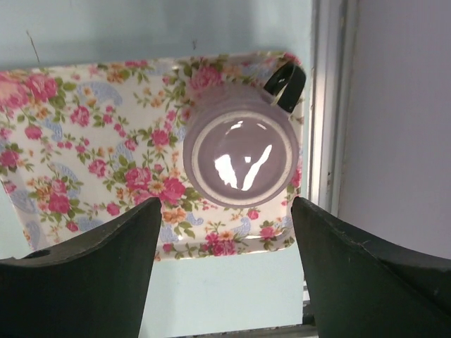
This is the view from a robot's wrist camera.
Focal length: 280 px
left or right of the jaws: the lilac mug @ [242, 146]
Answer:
I'd say right.
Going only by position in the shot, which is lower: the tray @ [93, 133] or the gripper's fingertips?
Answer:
The gripper's fingertips are lower in the shot.
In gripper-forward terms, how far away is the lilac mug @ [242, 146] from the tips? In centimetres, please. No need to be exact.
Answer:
The lilac mug @ [242, 146] is 5 cm ahead.
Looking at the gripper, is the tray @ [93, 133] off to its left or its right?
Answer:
The tray @ [93, 133]? left.
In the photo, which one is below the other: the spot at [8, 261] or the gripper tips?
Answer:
The spot at [8, 261] appears below the gripper tips in the photo.
